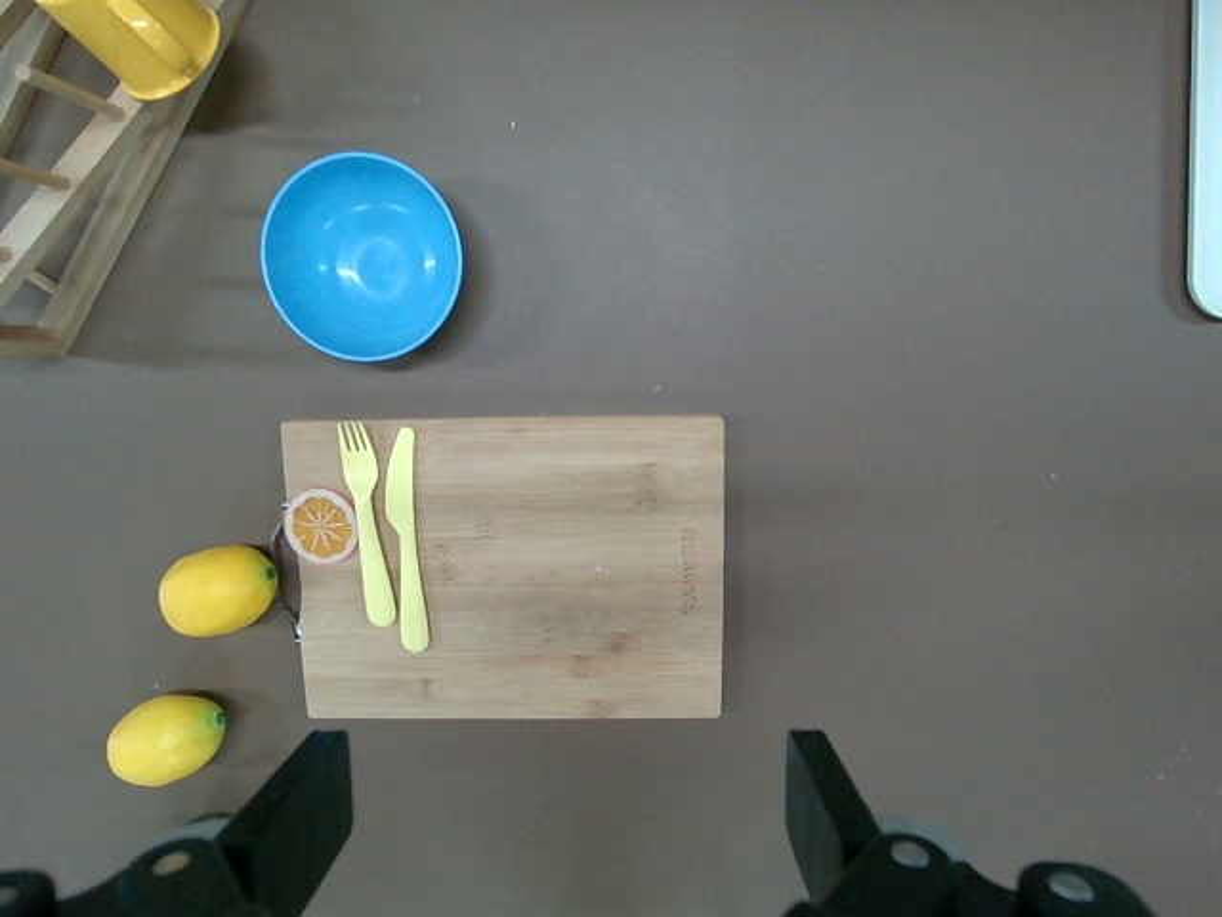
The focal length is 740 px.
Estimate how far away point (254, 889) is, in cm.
11.1
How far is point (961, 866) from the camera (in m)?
0.10
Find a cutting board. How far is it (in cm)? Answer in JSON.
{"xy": [569, 533], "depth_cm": 55.8}
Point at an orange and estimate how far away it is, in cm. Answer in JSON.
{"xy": [319, 520], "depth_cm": 55.5}
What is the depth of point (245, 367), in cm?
55.5
